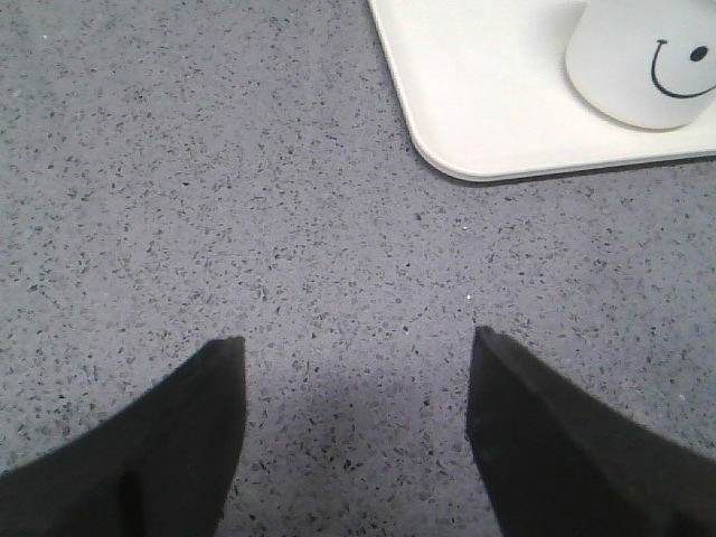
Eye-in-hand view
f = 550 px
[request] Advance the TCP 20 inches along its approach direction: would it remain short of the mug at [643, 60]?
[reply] nope
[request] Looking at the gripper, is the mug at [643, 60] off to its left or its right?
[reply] right
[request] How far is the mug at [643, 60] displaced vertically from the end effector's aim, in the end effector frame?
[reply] up: 2.4 inches
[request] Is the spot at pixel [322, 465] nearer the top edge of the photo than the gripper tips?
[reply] nope
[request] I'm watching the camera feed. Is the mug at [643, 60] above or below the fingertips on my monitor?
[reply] above
